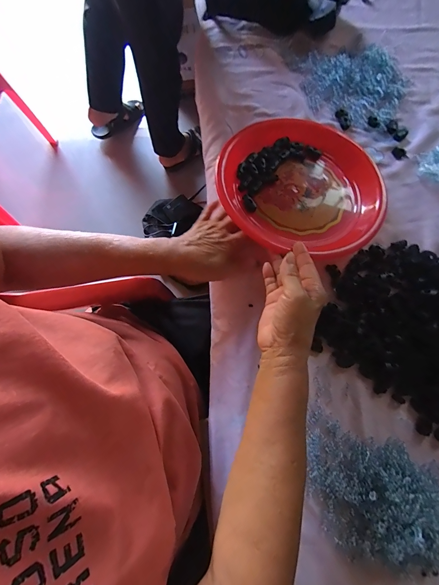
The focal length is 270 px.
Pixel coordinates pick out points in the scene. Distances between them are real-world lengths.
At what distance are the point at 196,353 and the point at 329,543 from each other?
0.289 m

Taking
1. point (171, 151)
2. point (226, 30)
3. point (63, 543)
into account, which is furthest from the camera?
point (171, 151)

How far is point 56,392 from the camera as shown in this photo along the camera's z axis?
0.675ft

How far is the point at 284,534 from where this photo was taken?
0.761 ft

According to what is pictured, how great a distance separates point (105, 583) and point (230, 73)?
681 mm

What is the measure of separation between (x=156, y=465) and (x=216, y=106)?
545 mm

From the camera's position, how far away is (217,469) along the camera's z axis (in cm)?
35.5

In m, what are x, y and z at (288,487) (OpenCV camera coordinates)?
(0.062, 0.175, 0.246)

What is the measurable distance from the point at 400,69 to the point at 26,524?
0.786 meters

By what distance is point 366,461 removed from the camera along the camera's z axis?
1.130ft

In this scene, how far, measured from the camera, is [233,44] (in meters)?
0.521

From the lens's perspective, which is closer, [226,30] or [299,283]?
[299,283]

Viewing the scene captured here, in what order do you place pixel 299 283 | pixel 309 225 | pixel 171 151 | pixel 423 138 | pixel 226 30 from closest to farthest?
1. pixel 299 283
2. pixel 309 225
3. pixel 423 138
4. pixel 226 30
5. pixel 171 151

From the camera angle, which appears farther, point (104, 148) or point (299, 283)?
point (104, 148)

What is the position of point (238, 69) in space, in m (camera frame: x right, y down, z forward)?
(0.036, -0.417, 0.511)

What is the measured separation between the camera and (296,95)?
1.630 ft

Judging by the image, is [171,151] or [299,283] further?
[171,151]

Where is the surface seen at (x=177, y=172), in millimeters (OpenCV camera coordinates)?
(-161, -456, 1040)

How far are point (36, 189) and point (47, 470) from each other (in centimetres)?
116.0

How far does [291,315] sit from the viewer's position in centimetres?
28.6

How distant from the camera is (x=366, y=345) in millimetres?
379

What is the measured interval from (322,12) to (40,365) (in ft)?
2.337

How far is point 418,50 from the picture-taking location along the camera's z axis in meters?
0.525
